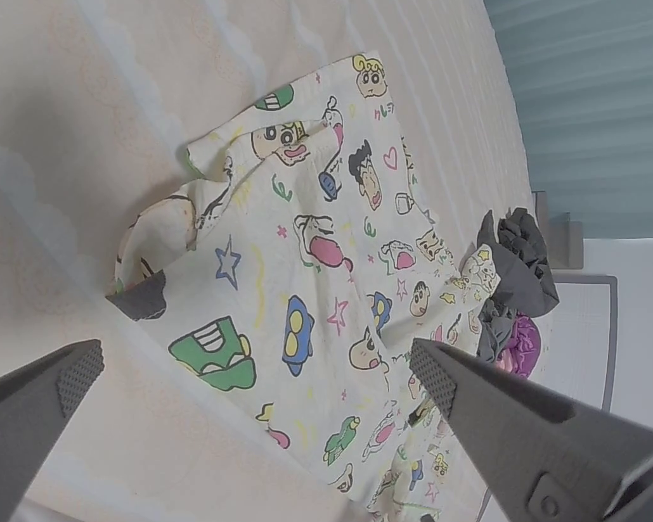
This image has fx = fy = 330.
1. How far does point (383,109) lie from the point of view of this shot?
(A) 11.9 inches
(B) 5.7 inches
(A) 11.9 inches
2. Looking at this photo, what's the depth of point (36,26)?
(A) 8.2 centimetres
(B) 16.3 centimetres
(A) 8.2 centimetres
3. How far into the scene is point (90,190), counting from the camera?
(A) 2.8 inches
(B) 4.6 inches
(B) 4.6 inches
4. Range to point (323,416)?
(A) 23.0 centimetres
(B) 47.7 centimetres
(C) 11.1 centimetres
(A) 23.0 centimetres
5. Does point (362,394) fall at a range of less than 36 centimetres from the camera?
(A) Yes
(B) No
(A) Yes
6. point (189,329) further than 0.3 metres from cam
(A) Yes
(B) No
(B) No
